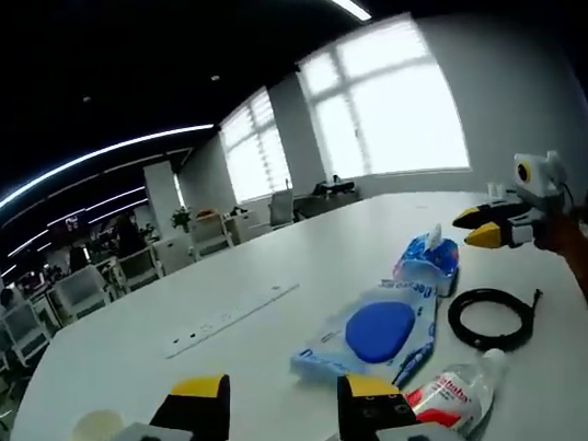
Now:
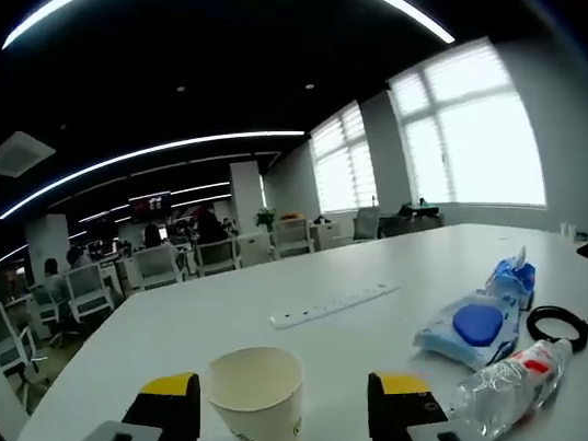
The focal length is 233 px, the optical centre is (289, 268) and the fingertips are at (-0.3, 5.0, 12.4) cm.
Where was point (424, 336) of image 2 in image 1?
[301, 363]
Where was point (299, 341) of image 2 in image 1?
[185, 370]
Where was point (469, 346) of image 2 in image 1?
[364, 366]
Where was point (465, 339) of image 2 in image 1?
[360, 357]
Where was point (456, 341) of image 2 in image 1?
[345, 364]
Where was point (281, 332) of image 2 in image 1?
[169, 360]
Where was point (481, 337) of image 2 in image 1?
[380, 351]
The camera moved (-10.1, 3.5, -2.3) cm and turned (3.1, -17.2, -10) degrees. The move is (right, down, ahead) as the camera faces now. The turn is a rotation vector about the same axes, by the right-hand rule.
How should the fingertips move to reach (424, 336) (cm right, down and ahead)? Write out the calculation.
Same point in image 1: (301, 363)
Lens distortion: too large to triangulate
Estimated depth ≈ 23.9 cm
Right of the camera ≈ 16.4 cm
Down from the camera ≈ 8.3 cm
From the fingertips = (right, down, depth) - fingertips = (16.4, 8.3, 23.9) - (-0.3, 5.0, 12.4) = (16.7, 3.3, 11.5) cm
Would the fingertips close on that exact spot? no
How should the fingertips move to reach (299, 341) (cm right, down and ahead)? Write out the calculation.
Same point in image 1: (185, 370)
Lens distortion: too large to triangulate
Estimated depth ≈ 33.5 cm
Right of the camera ≈ 1.6 cm
Down from the camera ≈ 11.0 cm
From the fingertips = (right, down, depth) - fingertips = (1.6, 11.0, 33.5) - (-0.3, 5.0, 12.4) = (1.9, 6.0, 21.1) cm
Would the fingertips close on that exact spot? no
